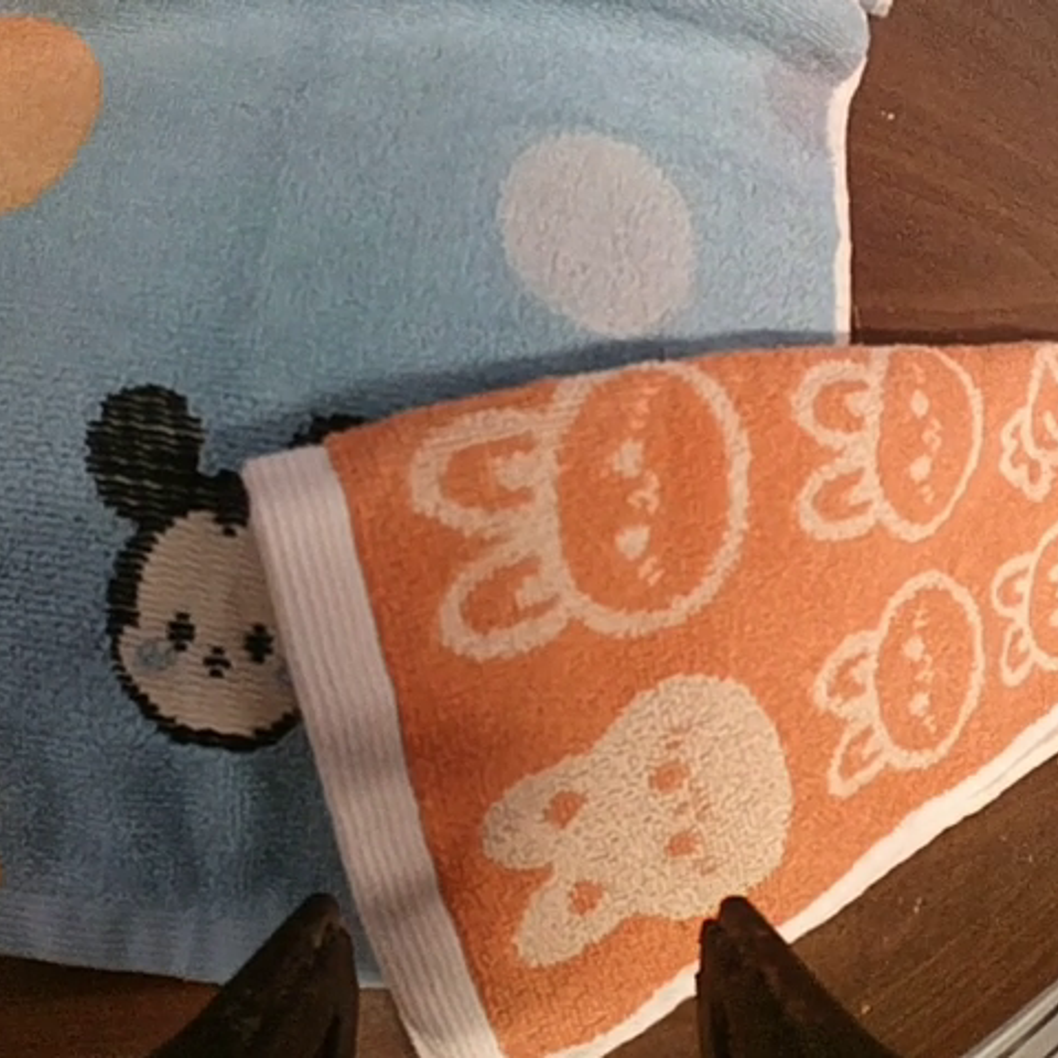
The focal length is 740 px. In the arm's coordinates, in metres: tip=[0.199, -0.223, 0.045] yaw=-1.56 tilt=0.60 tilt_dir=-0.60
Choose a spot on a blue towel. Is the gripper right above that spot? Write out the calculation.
Blue towel: pixel (126, 247)
Where the gripper would land: (479, 883)
Gap right in the picture: about -0.061 m
Gap up in the picture: about 0.106 m
Picture right, in the arm's axes = (cos(yaw), sin(yaw)) = (cos(-1.56), sin(-1.56)) = (0.011, -1.000)
Picture up, in the arm's axes = (-sin(yaw), cos(yaw)) = (1.000, 0.011)
Move = gap right * picture right + gap up * picture up = -0.061 * (0.011, -1.000) + 0.106 * (1.000, 0.011) = (0.105, 0.062) m
Target = tip + move = (0.199, -0.223) + (0.105, 0.062) = (0.304, -0.161) m
Distance to move = sqrt(0.105^2 + 0.062^2) = 0.122 m
Lined up (within 0.02 m)? 0.122 >= 0.02, so no
